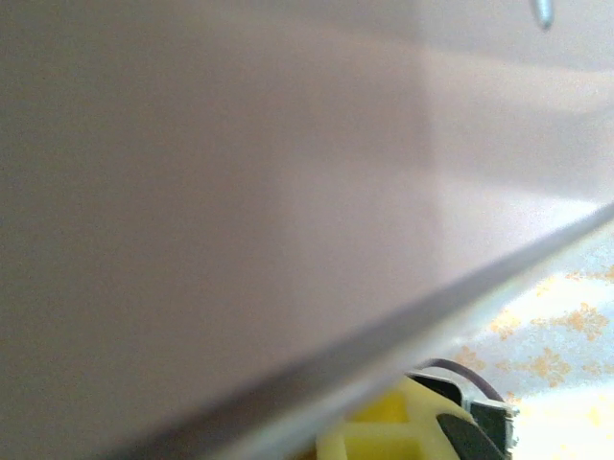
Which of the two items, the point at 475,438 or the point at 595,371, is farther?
the point at 595,371

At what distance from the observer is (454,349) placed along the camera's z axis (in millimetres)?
654

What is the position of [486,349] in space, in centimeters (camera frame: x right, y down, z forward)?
(31.4, 20.2, 63.7)

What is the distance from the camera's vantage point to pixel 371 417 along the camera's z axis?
7.2cm

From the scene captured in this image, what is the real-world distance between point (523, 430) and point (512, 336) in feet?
0.474

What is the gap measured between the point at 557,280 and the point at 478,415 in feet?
1.843

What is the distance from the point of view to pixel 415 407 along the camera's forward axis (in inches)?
2.54

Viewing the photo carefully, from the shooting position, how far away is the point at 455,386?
0.598 feet

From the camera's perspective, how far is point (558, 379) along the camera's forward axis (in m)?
0.593

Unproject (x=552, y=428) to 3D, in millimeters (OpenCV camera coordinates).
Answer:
(389, 309, 583)

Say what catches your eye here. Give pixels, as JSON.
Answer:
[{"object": "pink tin", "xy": [240, 192]}]

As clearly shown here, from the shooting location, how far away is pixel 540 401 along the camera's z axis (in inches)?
23.43

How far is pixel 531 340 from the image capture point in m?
0.618

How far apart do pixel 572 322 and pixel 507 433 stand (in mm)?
547

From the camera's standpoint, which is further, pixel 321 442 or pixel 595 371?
pixel 595 371

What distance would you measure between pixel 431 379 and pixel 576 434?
57.2 cm

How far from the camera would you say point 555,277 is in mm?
625
